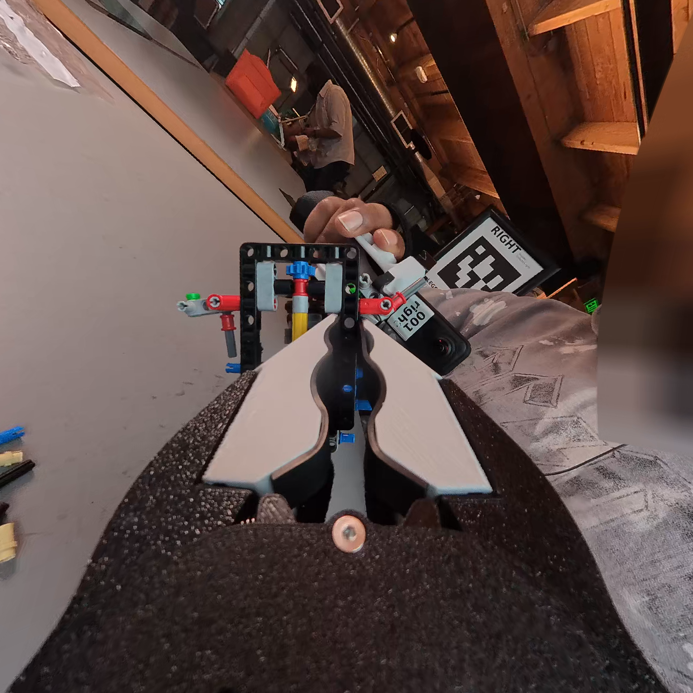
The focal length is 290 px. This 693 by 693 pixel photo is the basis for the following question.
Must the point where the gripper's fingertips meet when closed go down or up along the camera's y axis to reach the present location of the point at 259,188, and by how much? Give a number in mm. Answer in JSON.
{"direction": "up", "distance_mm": 335}

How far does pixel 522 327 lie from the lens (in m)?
0.360

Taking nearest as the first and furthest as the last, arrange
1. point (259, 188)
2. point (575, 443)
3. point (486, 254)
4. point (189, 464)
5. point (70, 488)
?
point (189, 464), point (70, 488), point (575, 443), point (259, 188), point (486, 254)

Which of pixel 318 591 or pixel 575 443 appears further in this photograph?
pixel 575 443

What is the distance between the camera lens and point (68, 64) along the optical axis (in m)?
0.372

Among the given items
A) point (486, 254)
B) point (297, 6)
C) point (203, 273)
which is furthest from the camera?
point (297, 6)

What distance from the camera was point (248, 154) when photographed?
79.6 cm

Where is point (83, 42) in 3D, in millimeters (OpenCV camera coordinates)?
(-396, -459, 439)

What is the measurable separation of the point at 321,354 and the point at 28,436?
0.479 feet

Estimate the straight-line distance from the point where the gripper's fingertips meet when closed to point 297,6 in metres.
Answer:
6.494

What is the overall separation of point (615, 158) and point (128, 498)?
500.5 centimetres

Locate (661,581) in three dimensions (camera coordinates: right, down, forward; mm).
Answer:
(193, 144, 179)

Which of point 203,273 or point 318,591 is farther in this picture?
point 203,273

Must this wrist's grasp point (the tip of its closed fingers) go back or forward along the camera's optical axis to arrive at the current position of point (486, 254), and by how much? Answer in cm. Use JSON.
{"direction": "forward", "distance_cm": 63.0}

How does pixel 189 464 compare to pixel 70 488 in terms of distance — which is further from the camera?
pixel 70 488

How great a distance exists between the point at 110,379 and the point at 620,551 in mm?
347

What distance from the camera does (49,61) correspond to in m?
0.341

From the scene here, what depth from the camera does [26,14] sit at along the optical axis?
1.151 feet

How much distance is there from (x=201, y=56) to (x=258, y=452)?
4.396 meters

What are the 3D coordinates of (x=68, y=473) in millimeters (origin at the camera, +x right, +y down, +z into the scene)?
(-131, 59, 137)

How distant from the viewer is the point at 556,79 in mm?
3184

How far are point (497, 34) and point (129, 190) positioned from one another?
4.324 m

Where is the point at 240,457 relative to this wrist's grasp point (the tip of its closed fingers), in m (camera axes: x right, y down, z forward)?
(-0.025, 0.041, -0.084)

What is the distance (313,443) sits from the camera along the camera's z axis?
0.238ft

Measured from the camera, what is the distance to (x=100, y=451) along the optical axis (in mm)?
151

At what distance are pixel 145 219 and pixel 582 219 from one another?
5401mm

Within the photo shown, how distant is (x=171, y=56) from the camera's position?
0.831m
